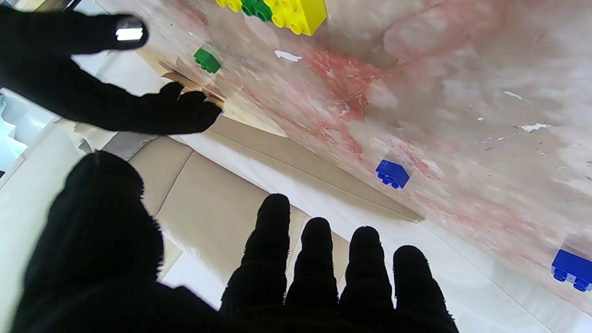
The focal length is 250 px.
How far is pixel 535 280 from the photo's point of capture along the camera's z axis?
37.8cm

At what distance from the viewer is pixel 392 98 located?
0.202 meters

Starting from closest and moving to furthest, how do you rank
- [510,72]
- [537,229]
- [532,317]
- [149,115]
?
[510,72] < [149,115] < [537,229] < [532,317]

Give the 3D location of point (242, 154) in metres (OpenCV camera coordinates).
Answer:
(-0.139, -0.040, 0.616)

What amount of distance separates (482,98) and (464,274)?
0.408 meters

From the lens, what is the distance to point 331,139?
397mm

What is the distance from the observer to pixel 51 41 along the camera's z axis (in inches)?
5.50

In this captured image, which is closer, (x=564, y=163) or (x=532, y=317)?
(x=564, y=163)

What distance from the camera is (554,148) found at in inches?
5.74

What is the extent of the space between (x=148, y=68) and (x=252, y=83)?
26.67 inches

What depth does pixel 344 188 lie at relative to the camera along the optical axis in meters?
0.528

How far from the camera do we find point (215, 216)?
593mm

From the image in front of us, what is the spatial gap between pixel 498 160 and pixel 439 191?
0.128 metres

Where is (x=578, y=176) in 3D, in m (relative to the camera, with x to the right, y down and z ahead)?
(0.172, 0.004, 0.152)

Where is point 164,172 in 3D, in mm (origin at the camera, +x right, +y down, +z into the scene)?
(-358, 6, 668)

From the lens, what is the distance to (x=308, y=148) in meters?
0.550

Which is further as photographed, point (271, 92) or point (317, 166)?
point (317, 166)

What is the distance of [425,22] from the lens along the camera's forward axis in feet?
0.422

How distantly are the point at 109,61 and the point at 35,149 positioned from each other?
0.390m

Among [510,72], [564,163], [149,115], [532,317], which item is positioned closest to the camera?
[510,72]

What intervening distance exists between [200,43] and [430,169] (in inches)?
14.36

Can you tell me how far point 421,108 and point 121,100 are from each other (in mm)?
239

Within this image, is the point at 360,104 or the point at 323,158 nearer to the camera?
the point at 360,104
